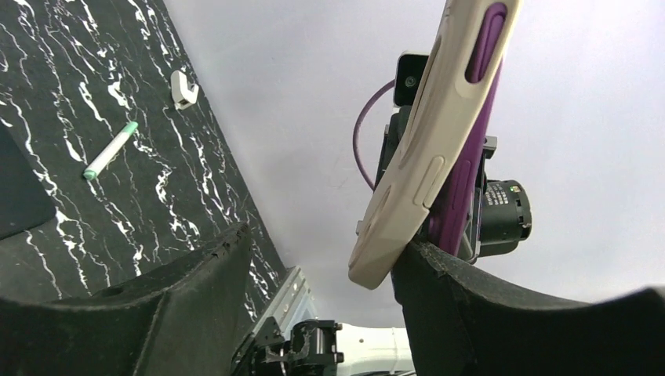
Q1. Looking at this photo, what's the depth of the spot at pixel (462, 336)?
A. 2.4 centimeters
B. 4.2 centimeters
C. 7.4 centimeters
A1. C.

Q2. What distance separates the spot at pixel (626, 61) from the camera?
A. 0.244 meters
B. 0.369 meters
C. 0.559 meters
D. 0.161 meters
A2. C.

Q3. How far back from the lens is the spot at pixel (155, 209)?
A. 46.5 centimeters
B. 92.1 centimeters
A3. A.

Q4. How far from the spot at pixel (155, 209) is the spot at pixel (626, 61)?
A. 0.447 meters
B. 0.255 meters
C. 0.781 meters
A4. C.

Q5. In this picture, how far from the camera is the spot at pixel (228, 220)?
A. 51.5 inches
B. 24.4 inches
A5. B.

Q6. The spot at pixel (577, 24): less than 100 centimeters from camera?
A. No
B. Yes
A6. B.

